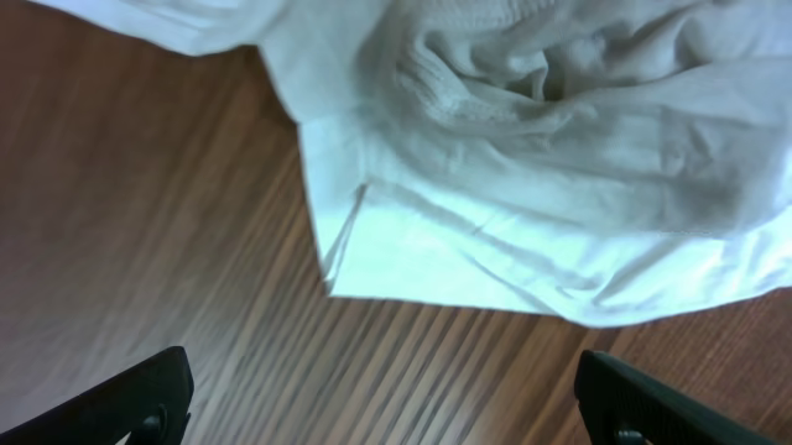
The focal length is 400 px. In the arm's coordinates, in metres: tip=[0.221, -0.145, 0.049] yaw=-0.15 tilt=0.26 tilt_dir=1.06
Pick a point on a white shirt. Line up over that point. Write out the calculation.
White shirt: at (532, 148)
Spot straight below the gripper: (378, 283)
Error right in the picture ≈ 0.046 m
Error up in the picture ≈ 0.050 m
Picture right, in the arm's axes = (cos(yaw), sin(yaw)) = (cos(-0.15), sin(-0.15)) = (0.989, -0.149)
Picture up, in the arm's axes = (-sin(yaw), cos(yaw)) = (0.149, 0.989)
Move = error right · picture right + error up · picture up = 0.046 · (0.989, -0.149) + 0.050 · (0.149, 0.989) = (0.053, 0.043) m
Goal = tip + move = (0.221, -0.145) + (0.053, 0.043) = (0.274, -0.102) m
Length of the move = √(0.053² + 0.043²) = 0.068 m
Lined up to begin with (within 0.02 m)? 0.068 ≥ 0.02, so no
